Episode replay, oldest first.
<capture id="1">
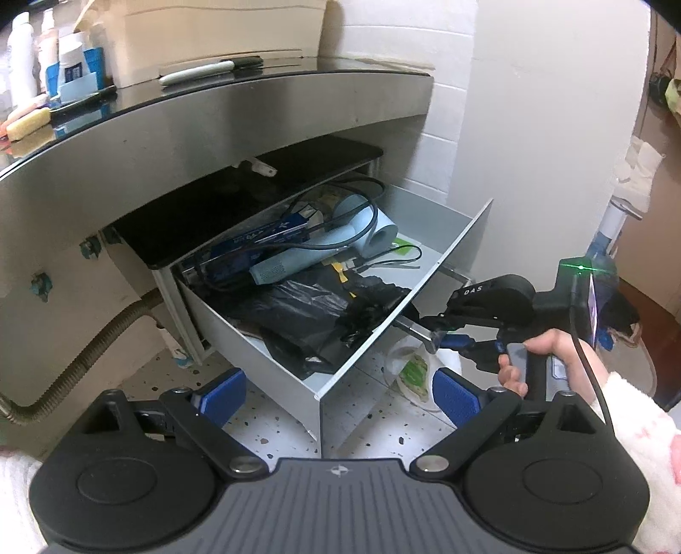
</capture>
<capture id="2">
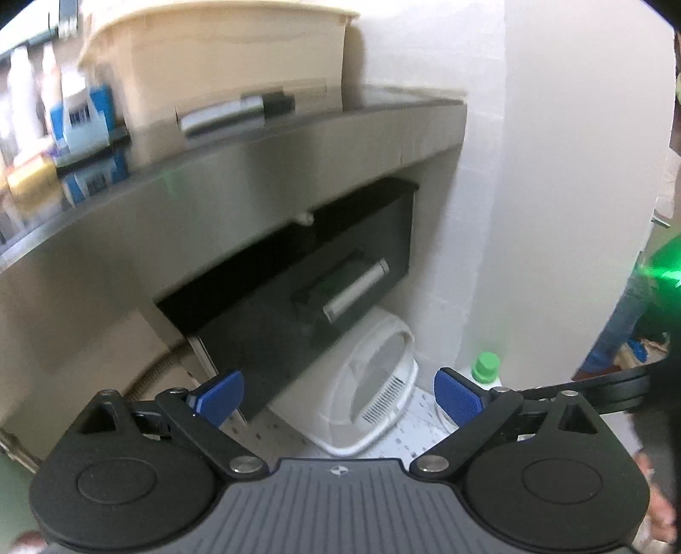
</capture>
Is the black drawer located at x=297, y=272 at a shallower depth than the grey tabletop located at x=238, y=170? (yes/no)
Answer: no
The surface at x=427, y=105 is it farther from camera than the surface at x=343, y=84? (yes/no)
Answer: no
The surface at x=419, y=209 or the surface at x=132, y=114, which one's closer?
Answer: Of the surface at x=419, y=209 and the surface at x=132, y=114, the one nearer the lens is the surface at x=132, y=114.
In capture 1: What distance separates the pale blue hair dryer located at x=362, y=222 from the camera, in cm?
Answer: Along the camera's viewing axis, the pale blue hair dryer located at x=362, y=222 is 49.0 cm out.
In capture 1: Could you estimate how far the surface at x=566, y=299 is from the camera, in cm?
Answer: The surface at x=566, y=299 is at a depth of 21.7 cm.
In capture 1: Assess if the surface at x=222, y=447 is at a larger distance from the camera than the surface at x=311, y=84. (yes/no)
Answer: no
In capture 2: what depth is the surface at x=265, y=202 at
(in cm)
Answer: Measured from the camera, the surface at x=265, y=202 is 19.5 cm away.
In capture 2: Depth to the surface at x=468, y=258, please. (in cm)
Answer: The estimated depth of the surface at x=468, y=258 from the camera is 56.4 cm.
